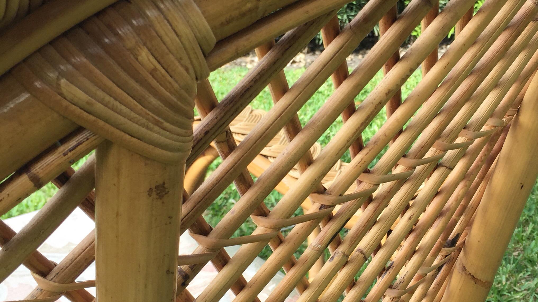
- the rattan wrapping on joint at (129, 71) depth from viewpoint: 39 centimeters
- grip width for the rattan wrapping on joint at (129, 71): 8 centimeters
